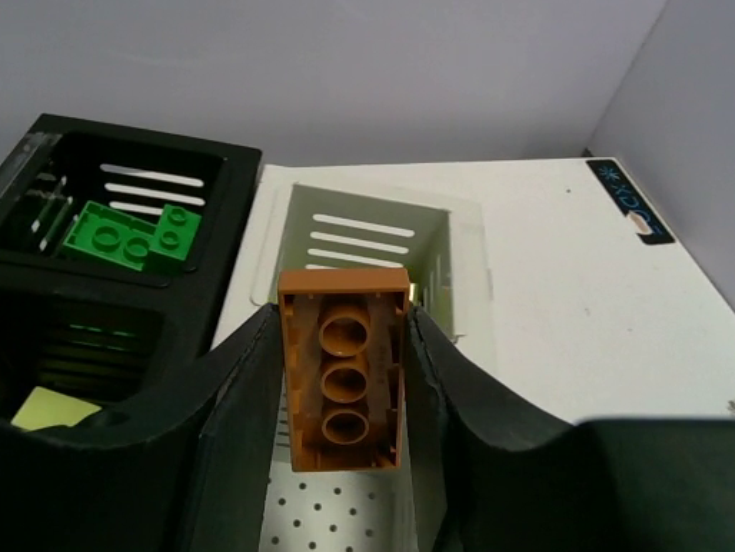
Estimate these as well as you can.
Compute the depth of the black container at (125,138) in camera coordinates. 26.1 centimeters.
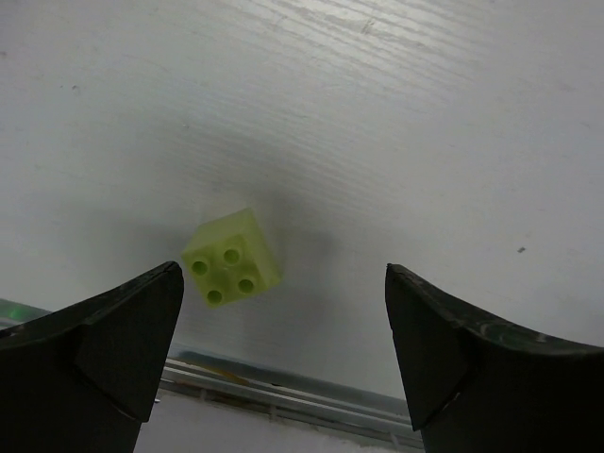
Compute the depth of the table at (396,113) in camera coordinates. 18.7 centimeters.
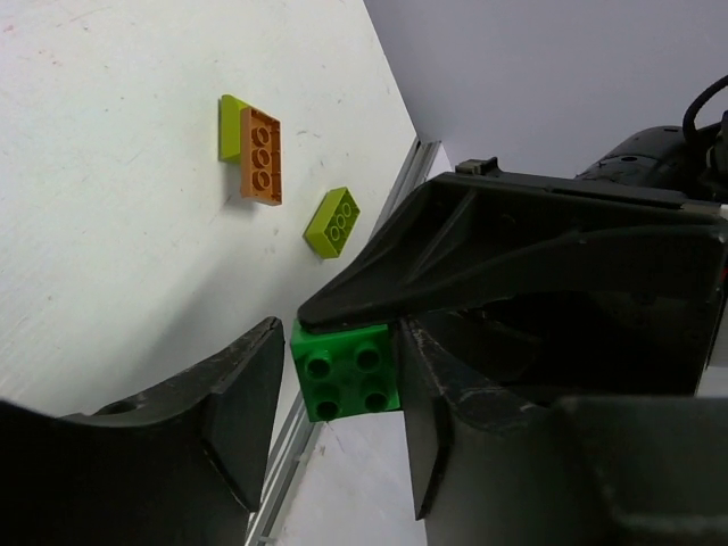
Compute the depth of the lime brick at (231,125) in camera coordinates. 31.6 centimeters.
